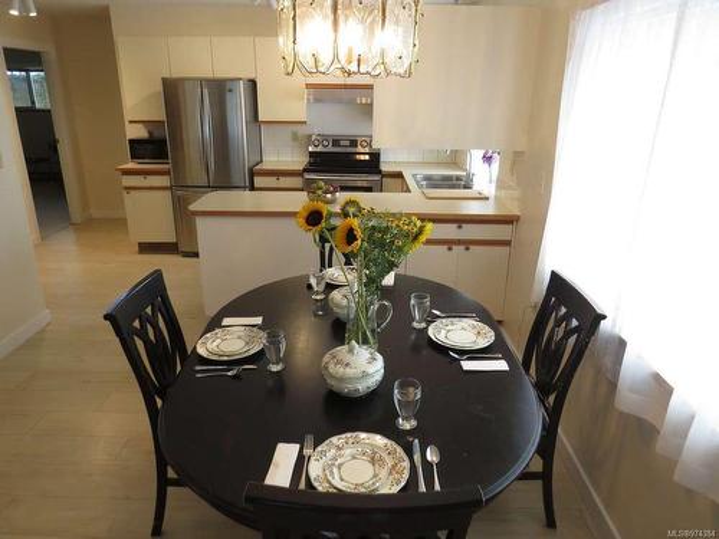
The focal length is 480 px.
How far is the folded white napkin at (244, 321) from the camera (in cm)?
182.0
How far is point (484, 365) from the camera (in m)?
1.571
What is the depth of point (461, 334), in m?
1.745
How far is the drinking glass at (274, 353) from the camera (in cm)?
151.5
